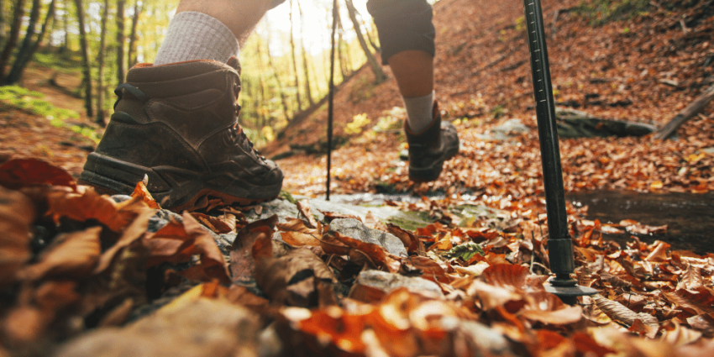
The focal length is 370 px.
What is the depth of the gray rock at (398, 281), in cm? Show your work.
Endpoints: (356, 277), (442, 291)
Real size ≈ 6.0 cm
Apparent size = sqrt((442 - 356)^2 + (291 - 277)^2) = 87 px
Depth = focal length * real size / apparent size = 370 * 6.0 / 87 = 25.5 cm
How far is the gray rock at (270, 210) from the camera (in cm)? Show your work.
Endpoints: (247, 220), (296, 205)
Real size ≈ 9.1 cm
Apparent size = sqrt((296 - 247)^2 + (220 - 205)^2) = 51 px
Depth = focal length * real size / apparent size = 370 * 9.1 / 51 = 66.0 cm
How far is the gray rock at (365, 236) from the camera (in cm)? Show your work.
Endpoints: (331, 221), (406, 249)
Real size ≈ 8.6 cm
Apparent size = sqrt((406 - 331)^2 + (249 - 221)^2) = 80 px
Depth = focal length * real size / apparent size = 370 * 8.6 / 80 = 39.8 cm
